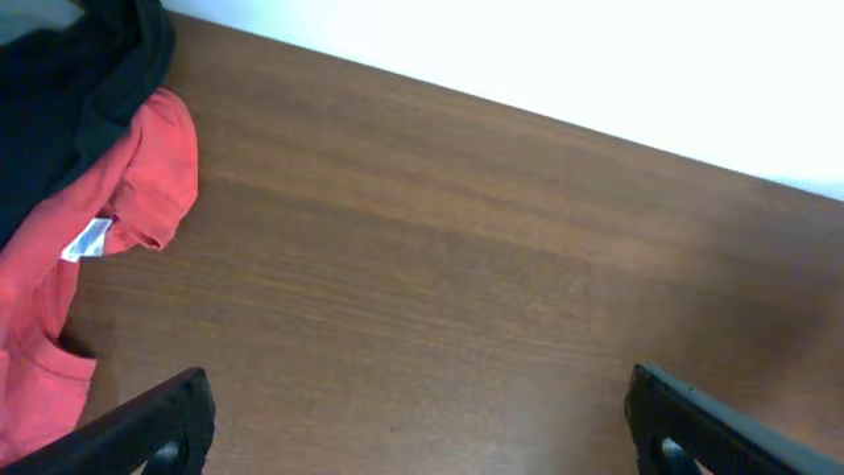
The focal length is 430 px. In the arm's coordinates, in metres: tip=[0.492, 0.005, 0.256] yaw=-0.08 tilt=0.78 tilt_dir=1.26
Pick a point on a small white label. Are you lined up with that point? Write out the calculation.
Small white label: at (86, 246)
Going straight down, the gripper lands at: (347, 373)
Gap right in the image ≈ -0.200 m
Gap up in the image ≈ 0.087 m
Image right, in the arm's axes = (cos(yaw), sin(yaw)) = (cos(-0.08), sin(-0.08)) = (0.997, -0.080)
Image up, in the arm's axes = (-sin(yaw), cos(yaw)) = (0.080, 0.997)
Move = gap right · image right + gap up · image up = -0.200 · (0.997, -0.080) + 0.087 · (0.080, 0.997) = (-0.192, 0.103) m
Target = tip + move = (0.492, 0.005) + (-0.192, 0.103) = (0.300, 0.108) m
Distance to move = √((-0.192)² + 0.103²) = 0.218 m
Lined up (within 0.02 m)? 0.218 ≥ 0.02, so no
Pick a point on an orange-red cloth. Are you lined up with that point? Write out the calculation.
Orange-red cloth: at (136, 189)
Going straight down, the gripper lands at: (347, 373)
Gap right in the image ≈ -0.165 m
Gap up in the image ≈ 0.127 m
Image right, in the arm's axes = (cos(yaw), sin(yaw)) = (cos(-0.08), sin(-0.08)) = (0.997, -0.080)
Image up, in the arm's axes = (-sin(yaw), cos(yaw)) = (0.080, 0.997)
Move = gap right · image right + gap up · image up = -0.165 · (0.997, -0.080) + 0.127 · (0.080, 0.997) = (-0.154, 0.140) m
Target = tip + move = (0.492, 0.005) + (-0.154, 0.140) = (0.338, 0.145) m
Distance to move = √((-0.154)² + 0.140²) = 0.208 m
Lined up (within 0.02 m)? 0.208 ≥ 0.02, so no
